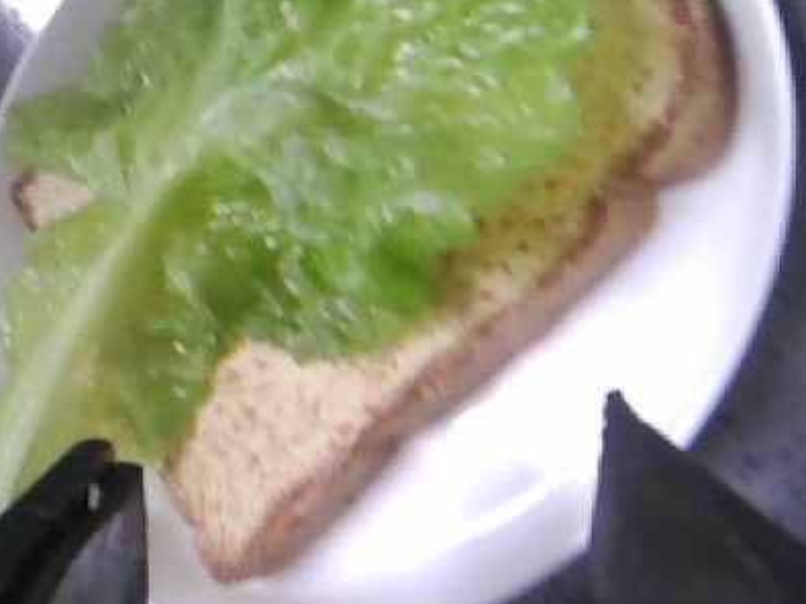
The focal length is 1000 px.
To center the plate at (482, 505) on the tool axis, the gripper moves 0.9 inches to the right and 1.6 inches down.
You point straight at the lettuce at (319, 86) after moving 0.3 inches to the left and 1.2 inches up.
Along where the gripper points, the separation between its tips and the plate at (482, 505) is 2.3 inches.
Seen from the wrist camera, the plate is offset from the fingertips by 0.9 inches to the right.
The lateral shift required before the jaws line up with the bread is 0.5 inches to the left.
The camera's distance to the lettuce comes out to 7.2 inches.
